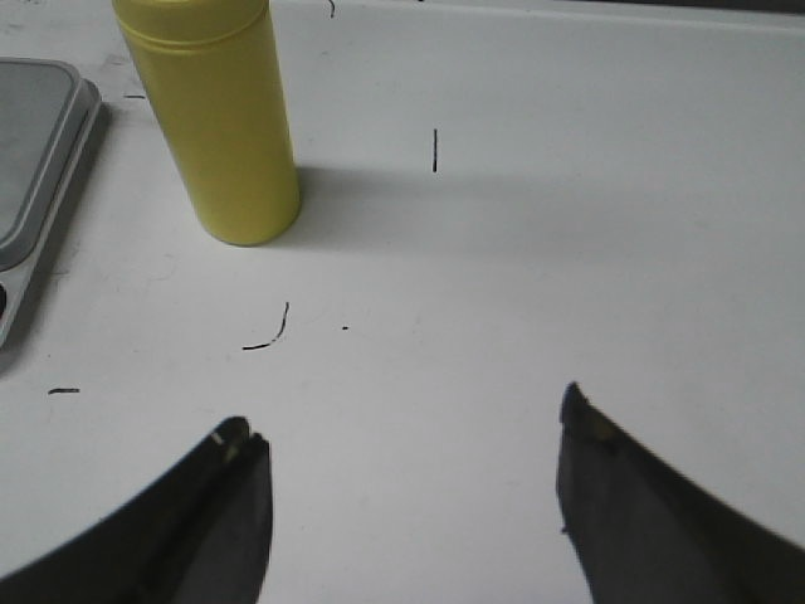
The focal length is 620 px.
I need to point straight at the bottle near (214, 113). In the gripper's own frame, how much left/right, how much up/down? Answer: Move the gripper 8.6 centimeters to the left and 4.6 centimeters up.
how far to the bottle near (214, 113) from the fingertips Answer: Estimated at 21.2 centimeters.
